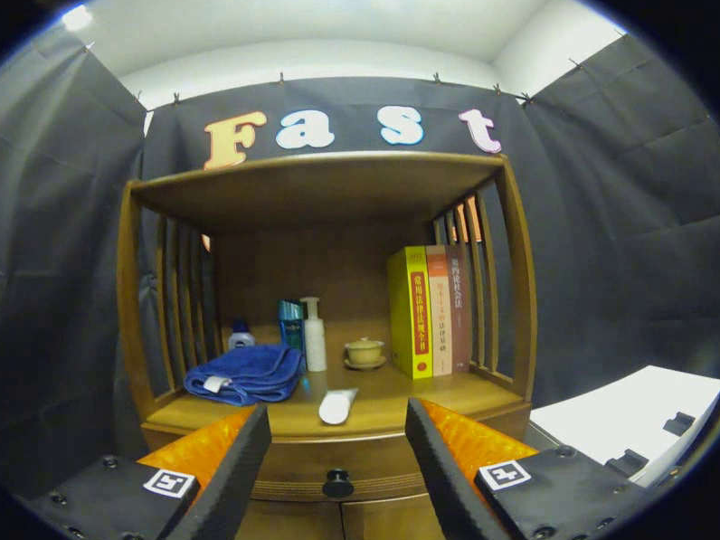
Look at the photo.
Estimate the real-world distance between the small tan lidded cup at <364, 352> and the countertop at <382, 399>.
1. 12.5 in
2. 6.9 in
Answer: 2. 6.9 in
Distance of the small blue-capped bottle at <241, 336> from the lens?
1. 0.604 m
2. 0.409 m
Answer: 1. 0.604 m
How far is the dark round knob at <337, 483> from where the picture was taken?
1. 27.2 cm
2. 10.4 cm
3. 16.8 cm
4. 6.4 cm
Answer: 1. 27.2 cm
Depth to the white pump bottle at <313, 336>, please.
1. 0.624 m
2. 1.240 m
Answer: 1. 0.624 m
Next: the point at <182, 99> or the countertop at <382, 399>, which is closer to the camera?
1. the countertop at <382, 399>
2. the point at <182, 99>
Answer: 1. the countertop at <382, 399>
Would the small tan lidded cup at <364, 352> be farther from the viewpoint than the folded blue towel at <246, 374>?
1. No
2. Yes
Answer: 2. Yes
